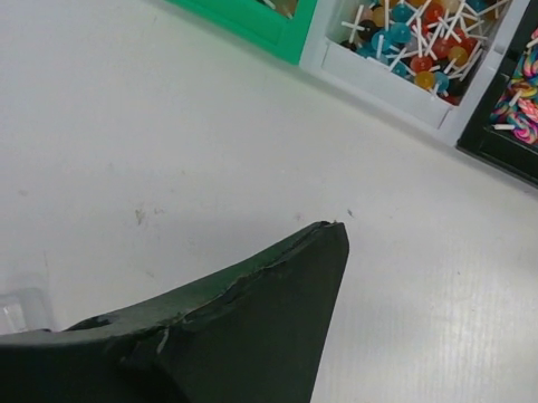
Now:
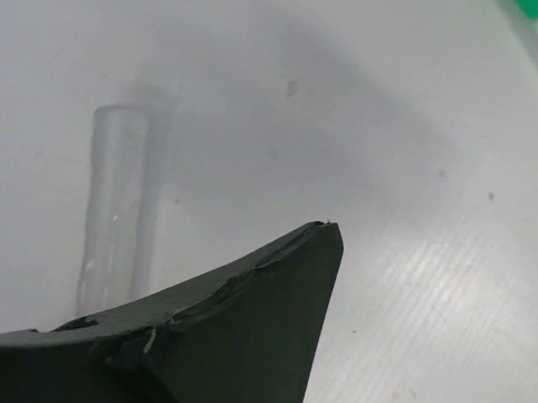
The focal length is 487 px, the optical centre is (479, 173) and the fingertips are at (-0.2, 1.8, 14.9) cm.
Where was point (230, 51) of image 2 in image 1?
[74, 215]
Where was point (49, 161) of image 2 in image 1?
out of view
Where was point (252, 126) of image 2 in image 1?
[121, 261]
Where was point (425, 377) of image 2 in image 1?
[375, 385]
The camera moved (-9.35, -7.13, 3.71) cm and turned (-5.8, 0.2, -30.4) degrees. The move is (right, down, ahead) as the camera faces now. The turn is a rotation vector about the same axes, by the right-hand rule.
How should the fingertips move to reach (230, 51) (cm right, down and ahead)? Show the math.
In image 1: (74, 215)
Lens distortion: small
Corrected for the turn = (74, 215) rotated by (5.8, -0.2, 30.4) degrees = (112, -48)
Parallax in x = 112 - 230 = -118 px
Pixels from centre = 112 - 479 = -367 px
Depth = (focal length × move right - pixels from centre × move ahead) / parallax = (487 × (-9.35) - (-367) × 3.71) / (-118) = (-4553.45 - (-1361.57)) / (-118) = -3191.88 / (-118) = 27.0 cm
Right of the camera ≈ -14.0 cm
Down from the camera ≈ -6.8 cm
Offset = (right, down, depth) - fingertips = (-14.0, -6.8, 27.0) - (-0.2, 1.8, 14.9) = (-13.8, -8.6, 12.1) cm
Is that point where the fingertips would close? no
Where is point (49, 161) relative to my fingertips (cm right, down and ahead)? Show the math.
In image 1: out of view, so can't triangulate
Depth by eye ≈ 23.8 cm
Right of the camera ≈ -21.4 cm
Down from the camera ≈ -0.6 cm
Offset = (right, down, depth) - fingertips = (-21.4, -0.6, 23.8) - (-0.2, 1.8, 14.9) = (-21.2, -2.4, 8.9) cm
Is that point where the fingertips would close? no
